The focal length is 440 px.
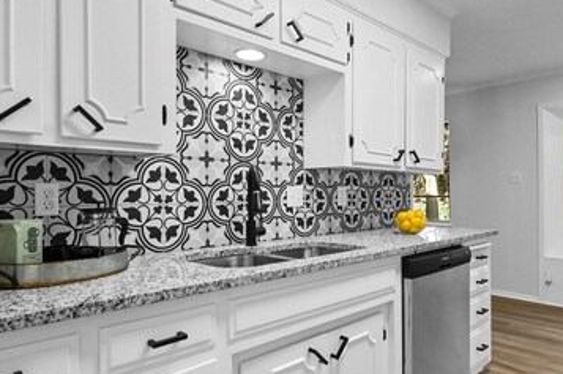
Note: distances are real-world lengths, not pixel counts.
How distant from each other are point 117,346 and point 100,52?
88 centimetres

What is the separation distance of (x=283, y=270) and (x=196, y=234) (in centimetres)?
66

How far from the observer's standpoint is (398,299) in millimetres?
1934

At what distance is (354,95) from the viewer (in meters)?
2.30

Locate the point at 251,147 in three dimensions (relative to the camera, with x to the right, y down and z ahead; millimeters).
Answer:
(-135, -192, 2183)

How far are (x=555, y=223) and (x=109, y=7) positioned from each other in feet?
14.9

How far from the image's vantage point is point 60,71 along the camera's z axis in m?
1.35

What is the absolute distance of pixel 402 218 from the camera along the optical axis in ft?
8.34

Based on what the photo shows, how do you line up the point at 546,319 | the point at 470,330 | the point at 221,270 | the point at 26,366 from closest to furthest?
the point at 26,366 → the point at 221,270 → the point at 470,330 → the point at 546,319

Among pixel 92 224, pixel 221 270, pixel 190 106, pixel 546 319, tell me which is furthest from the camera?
pixel 546 319

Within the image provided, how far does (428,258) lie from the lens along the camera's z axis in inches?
79.7

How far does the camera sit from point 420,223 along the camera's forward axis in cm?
258

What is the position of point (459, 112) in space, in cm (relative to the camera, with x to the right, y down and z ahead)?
(214, -88, 501)

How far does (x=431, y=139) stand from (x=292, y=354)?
6.16 feet

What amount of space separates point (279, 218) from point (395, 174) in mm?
1161

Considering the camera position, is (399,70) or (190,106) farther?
(399,70)

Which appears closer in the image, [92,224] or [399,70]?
[92,224]

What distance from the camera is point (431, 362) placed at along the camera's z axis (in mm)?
2034

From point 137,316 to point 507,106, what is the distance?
4.63 m

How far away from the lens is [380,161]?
2.46m

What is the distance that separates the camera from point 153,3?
5.05ft

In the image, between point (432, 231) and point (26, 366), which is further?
point (432, 231)

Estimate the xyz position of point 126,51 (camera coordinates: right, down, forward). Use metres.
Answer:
(-0.49, -0.44, 1.48)
